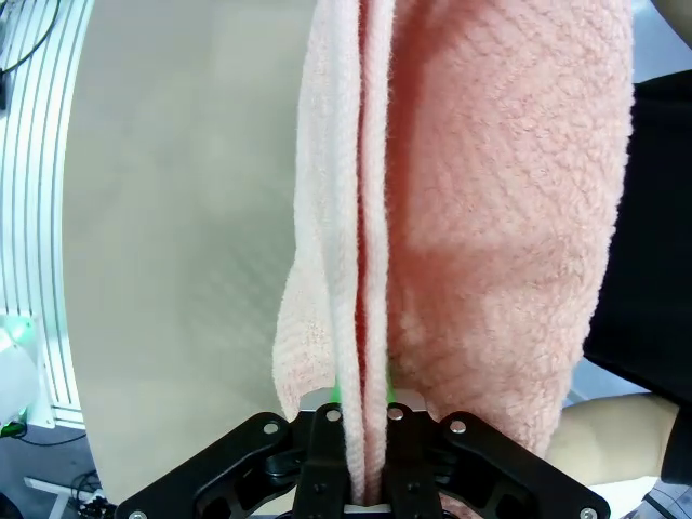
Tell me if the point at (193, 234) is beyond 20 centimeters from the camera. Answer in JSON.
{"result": true}
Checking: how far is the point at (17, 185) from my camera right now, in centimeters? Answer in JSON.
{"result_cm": 49.3}
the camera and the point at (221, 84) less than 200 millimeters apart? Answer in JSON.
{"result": false}
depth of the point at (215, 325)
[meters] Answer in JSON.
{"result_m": 0.500}
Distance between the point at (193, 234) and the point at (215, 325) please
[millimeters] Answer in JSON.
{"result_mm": 126}
